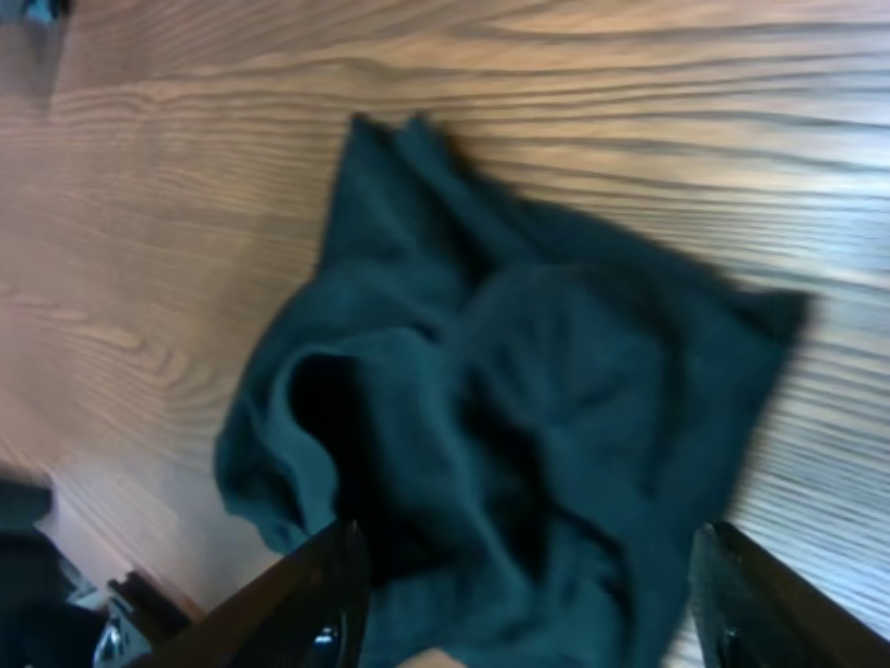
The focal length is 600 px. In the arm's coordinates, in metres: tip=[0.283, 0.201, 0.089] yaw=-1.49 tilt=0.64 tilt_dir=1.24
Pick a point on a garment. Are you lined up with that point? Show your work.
Garment: at (499, 474)
Spot straight below the gripper: (709, 409)
Offset right in the image ≈ -0.058 m
Offset up in the image ≈ -0.026 m
Image right, in the arm's axes = (cos(yaw), sin(yaw)) = (cos(-1.49), sin(-1.49)) = (0.081, -0.997)
Image up, in the arm's axes = (-sin(yaw), cos(yaw)) = (0.997, 0.081)
Move = offset right * image right + offset up * image up = -0.058 * (0.081, -0.997) + (-0.026) * (0.997, 0.081) = (-0.031, 0.056) m
New position = tip + move = (0.283, 0.201) + (-0.031, 0.056) = (0.252, 0.257) m
Distance to move = sqrt((-0.031)^2 + 0.056^2) = 0.064 m
Lined up (within 0.02 m)? 0.064 >= 0.02, so no
